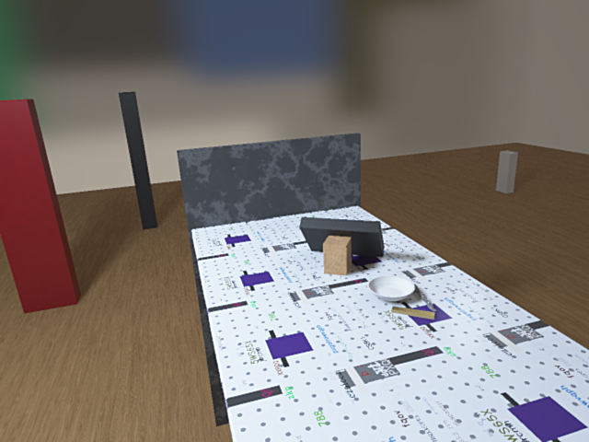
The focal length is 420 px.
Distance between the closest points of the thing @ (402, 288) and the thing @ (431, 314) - 0.5 inches
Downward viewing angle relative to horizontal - 19°
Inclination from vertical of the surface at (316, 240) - 42°
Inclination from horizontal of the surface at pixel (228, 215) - 90°
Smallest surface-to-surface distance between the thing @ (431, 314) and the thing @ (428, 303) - 0.3 inches
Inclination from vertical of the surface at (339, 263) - 0°
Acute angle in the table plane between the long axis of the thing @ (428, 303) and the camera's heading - 5°
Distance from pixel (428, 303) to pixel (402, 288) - 2.5 inches
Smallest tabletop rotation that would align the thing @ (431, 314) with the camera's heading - 66°
